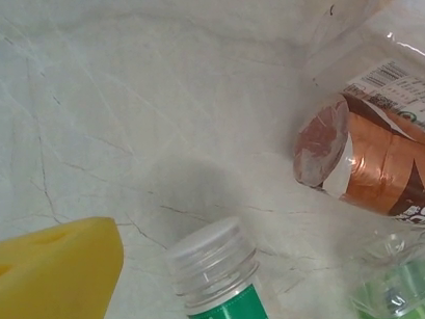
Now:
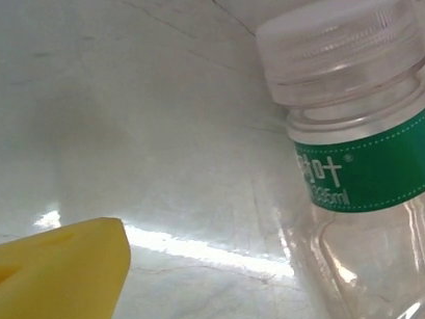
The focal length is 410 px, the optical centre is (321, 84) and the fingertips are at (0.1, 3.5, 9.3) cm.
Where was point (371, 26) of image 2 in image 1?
[218, 245]
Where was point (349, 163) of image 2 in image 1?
out of view
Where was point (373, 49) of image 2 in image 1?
[219, 257]
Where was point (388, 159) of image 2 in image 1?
[231, 317]
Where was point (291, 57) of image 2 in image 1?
[179, 268]
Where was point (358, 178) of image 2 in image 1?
out of view
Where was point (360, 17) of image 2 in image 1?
[211, 243]
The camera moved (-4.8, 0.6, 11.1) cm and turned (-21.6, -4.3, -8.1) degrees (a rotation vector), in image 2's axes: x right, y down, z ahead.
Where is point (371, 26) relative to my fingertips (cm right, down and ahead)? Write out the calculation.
Match in image 1: (218, 245)
Lens distortion: small
Without the rotation = (218, 245) rotated by (21.6, 4.3, 8.1) degrees = (246, 70)
Disparity in x = 246 - 371 = -125 px
Pixels from centre = 246 - 321 = -75 px
Depth = (focal length * move right - pixels from centre * move ahead) / disparity = (410 * (-4.8) - (-75) * 11.1) / (-125) = (-1968 - (-832.5)) / (-125) = -1135.5 / (-125) = 9.1 cm
Right of the camera = (x - centre x) * depth / focal length = (371 - 321) * 9.1 / 410 = 1.1 cm
Down from the camera = (y - centre y) * depth / focal length = (26 - 84) * 9.1 / 410 = -1.3 cm
From the fingertips = (right, down, depth) - fingertips = (1.1, -1.3, 9.1) - (0.1, 3.5, 9.3) = (1.0, -4.8, -0.2) cm
Would the fingertips close on that exact spot? no
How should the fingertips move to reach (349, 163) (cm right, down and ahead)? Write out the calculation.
Match in image 1: out of view, so can't triangulate
Depth: about 9.2 cm
Right of the camera = (x - centre x) * depth / focal length = (349 - 321) * 9.2 / 410 = 0.6 cm
Down from the camera = (y - centre y) * depth / focal length = (163 - 84) * 9.2 / 410 = 1.8 cm
From the fingertips = (right, down, depth) - fingertips = (0.6, 1.8, 9.2) - (0.1, 3.5, 9.3) = (0.5, -1.7, -0.1) cm
Would the fingertips close on that exact spot? maybe
